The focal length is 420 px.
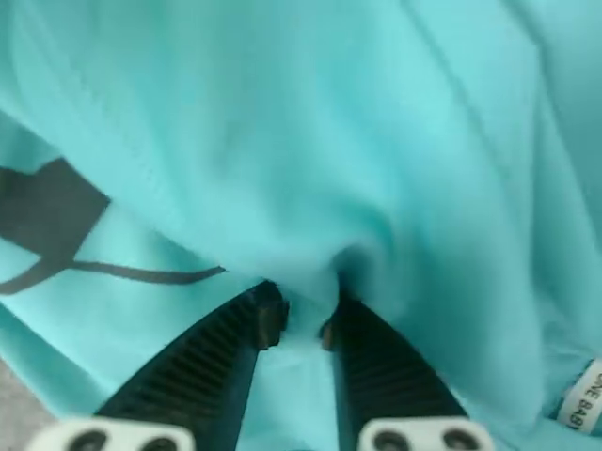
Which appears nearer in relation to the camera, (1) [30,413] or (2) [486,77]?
(2) [486,77]

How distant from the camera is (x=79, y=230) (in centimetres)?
12.6

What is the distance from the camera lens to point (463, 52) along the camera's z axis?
0.328 feet

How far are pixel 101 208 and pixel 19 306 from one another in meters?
0.04

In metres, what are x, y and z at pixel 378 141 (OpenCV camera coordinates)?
(0.018, -0.022, 0.111)

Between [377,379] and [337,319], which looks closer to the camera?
[377,379]

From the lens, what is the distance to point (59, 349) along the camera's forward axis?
0.458 feet

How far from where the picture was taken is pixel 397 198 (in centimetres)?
11.6

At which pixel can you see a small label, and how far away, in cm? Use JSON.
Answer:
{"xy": [583, 405], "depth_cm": 14.6}

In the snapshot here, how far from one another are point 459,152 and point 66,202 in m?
0.11

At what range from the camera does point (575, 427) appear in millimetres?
148

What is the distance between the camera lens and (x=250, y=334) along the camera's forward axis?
0.11 m

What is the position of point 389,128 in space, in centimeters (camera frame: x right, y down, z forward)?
(2.0, -2.5, 10.9)

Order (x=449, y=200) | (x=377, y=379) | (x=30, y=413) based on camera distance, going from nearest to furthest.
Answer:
(x=377, y=379)
(x=449, y=200)
(x=30, y=413)

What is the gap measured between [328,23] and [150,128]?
5.3 cm

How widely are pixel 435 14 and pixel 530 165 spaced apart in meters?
0.04

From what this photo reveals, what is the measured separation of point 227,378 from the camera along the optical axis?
92 mm

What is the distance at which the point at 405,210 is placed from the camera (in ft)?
0.38
